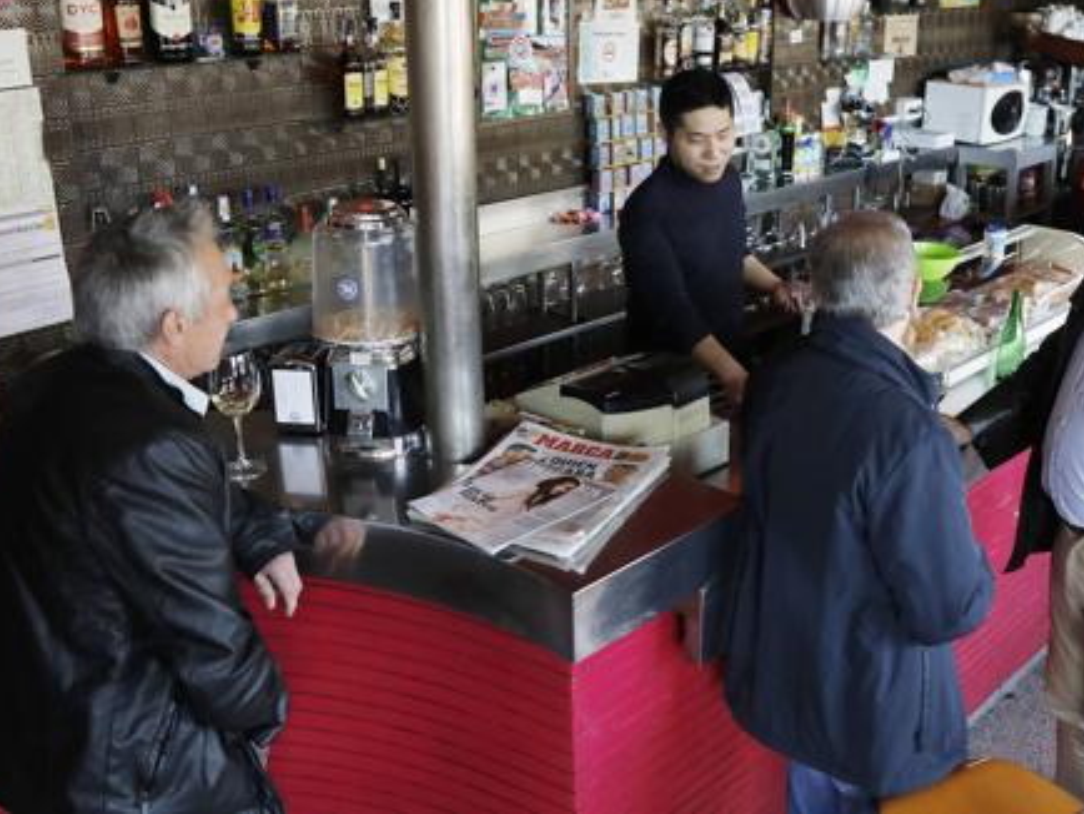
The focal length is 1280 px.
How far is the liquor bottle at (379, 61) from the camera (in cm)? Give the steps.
Endpoints: (374, 20), (373, 114)
Real span ≈ 34.8 cm
Span in pixels = √((374 - 373)² + (114 - 20)²) = 94 px
Distance from the camera = focal length × real span / span in pixels = 1280 × 34.8 / 94 = 473.9 cm
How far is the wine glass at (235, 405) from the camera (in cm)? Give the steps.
Endpoints: (227, 355), (255, 480)
Real span ≈ 25.9 cm
Span in pixels = √((255 - 227)² + (480 - 355)²) = 128 px
Distance from the camera = focal length × real span / span in pixels = 1280 × 25.9 / 128 = 259.0 cm
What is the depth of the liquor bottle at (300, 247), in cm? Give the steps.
Endpoints: (304, 200), (298, 285)
Real span ≈ 30.5 cm
Span in pixels = √((304 - 298)² + (285 - 200)²) = 85 px
Distance from the camera = focal length × real span / span in pixels = 1280 × 30.5 / 85 = 459.3 cm
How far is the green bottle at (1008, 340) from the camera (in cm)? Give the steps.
Endpoints: (1021, 292), (999, 379)
Real span ≈ 25.3 cm
Span in pixels = √((1021 - 999)² + (379 - 292)²) = 90 px
Distance from the camera = focal length × real span / span in pixels = 1280 × 25.3 / 90 = 359.8 cm
